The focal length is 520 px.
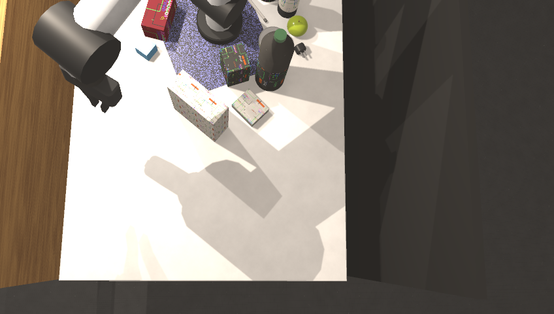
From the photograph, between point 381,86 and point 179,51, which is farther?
point 381,86

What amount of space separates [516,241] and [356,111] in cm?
113.7

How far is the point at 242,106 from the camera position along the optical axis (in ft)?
4.943

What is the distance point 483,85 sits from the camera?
8.649 ft

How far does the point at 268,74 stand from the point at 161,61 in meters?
0.347

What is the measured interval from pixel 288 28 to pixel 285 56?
10.90 inches

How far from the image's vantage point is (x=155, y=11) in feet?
4.845

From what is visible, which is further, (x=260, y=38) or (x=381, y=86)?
(x=381, y=86)

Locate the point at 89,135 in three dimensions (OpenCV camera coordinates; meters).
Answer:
(-0.529, -0.060, 1.475)

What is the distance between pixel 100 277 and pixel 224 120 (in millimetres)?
539

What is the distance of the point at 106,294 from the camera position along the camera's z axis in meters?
2.277

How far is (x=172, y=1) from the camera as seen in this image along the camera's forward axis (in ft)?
4.879

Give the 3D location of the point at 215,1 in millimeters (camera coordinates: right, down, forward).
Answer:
(-161, -405, 1362)

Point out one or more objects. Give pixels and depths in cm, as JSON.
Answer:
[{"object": "charger", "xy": [300, 49], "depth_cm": 155.1}, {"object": "bottle", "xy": [274, 59], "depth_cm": 131.5}, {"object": "box", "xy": [159, 18], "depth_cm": 147.4}]

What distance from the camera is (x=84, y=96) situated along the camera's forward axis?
1494 mm

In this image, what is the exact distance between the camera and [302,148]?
60.23 inches

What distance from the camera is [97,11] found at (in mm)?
920
